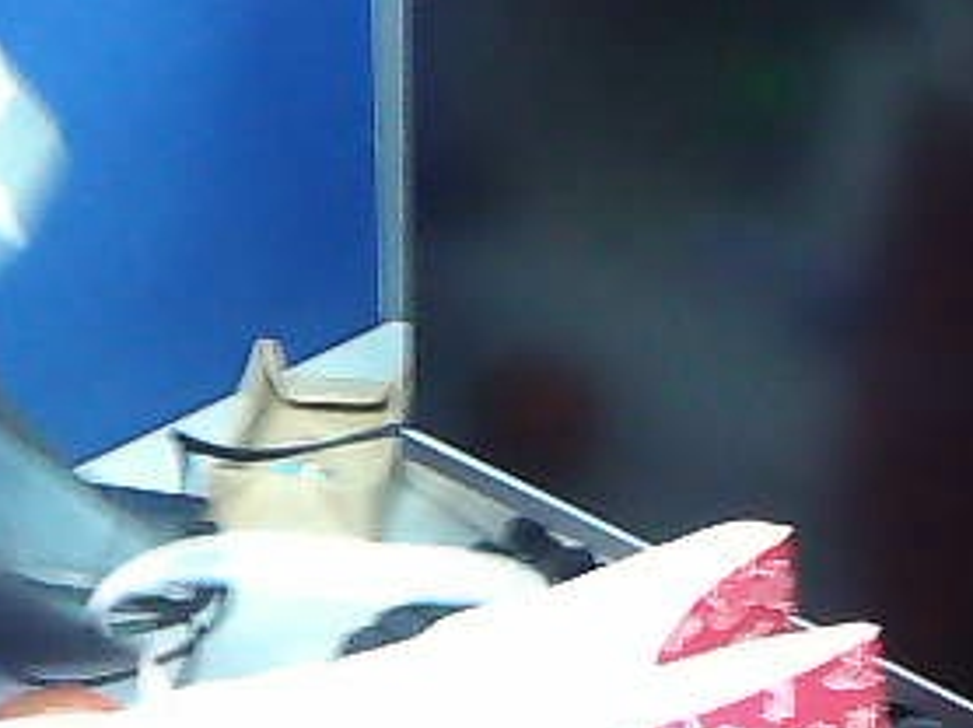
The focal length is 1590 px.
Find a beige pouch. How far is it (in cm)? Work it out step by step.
Location: (323, 491)
Opposite edges: (232, 429), (395, 470)
Apparent size = sqrt((395 - 232)^2 + (470 - 429)^2) = 168 px
Actual size: about 9.5 cm
Depth = focal length * actual size / apparent size = 1590 * 9.5 / 168 = 89.9 cm
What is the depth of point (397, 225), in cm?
100.7
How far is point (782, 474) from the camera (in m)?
0.596
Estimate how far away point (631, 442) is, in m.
0.633
